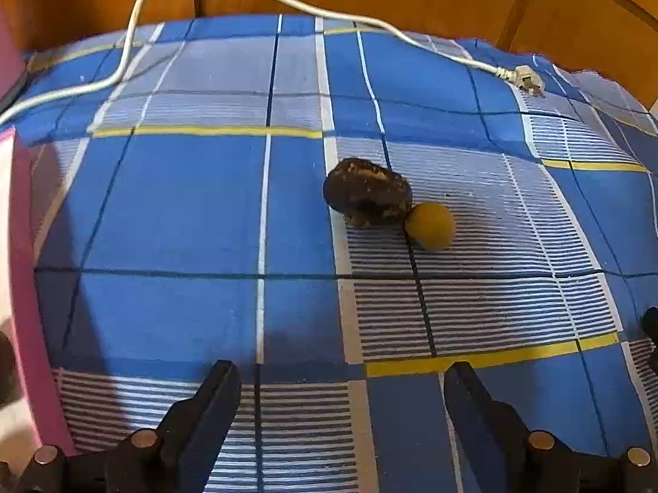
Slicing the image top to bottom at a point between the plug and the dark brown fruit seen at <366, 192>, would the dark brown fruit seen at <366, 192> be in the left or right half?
Left
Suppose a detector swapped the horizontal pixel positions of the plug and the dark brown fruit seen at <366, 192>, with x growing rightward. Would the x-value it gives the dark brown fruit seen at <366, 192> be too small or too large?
Too large
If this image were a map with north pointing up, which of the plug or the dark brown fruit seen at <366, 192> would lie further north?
The plug
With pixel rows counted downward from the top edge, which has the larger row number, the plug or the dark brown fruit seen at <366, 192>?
The dark brown fruit
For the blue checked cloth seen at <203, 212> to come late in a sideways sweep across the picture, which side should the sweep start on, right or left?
Right
